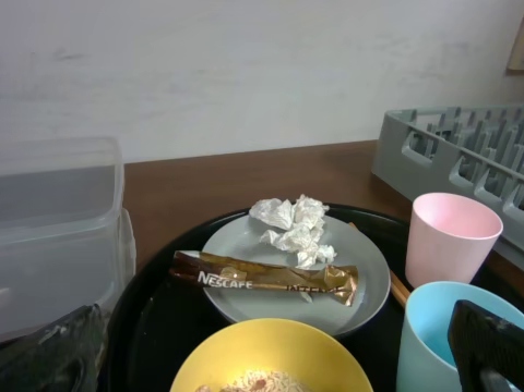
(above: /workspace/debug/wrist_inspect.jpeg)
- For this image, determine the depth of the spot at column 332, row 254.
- 38.3 cm
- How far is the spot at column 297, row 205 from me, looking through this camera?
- 42.1 cm
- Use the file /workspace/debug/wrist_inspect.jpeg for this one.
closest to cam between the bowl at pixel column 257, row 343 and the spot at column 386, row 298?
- the bowl at pixel column 257, row 343
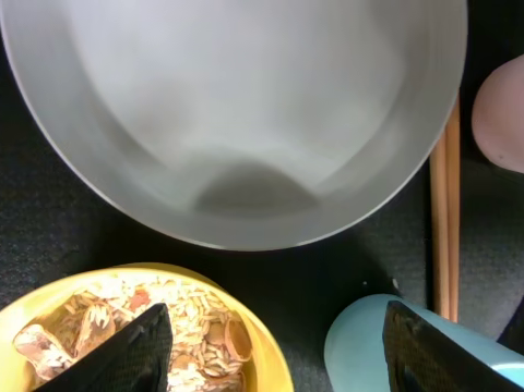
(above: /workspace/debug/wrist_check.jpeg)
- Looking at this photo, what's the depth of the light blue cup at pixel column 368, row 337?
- 14.9 cm
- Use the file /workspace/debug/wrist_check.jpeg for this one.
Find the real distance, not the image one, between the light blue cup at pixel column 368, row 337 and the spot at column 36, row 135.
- 16.6 cm
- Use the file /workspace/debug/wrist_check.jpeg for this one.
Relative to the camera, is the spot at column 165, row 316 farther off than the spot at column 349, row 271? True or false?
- false
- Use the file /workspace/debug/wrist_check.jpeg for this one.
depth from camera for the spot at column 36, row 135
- 15.4 cm
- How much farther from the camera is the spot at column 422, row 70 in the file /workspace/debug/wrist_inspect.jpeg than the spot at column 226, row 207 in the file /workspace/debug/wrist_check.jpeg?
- 53.7 cm
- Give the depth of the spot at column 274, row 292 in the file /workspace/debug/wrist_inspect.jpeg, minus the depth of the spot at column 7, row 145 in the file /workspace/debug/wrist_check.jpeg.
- 18.9 cm
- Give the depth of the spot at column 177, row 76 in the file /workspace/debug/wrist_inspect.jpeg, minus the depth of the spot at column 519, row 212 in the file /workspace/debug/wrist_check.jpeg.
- 37.0 cm
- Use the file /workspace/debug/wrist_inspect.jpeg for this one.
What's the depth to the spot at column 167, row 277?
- 34.9 cm
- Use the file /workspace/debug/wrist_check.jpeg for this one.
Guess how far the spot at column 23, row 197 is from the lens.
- 15.7 cm
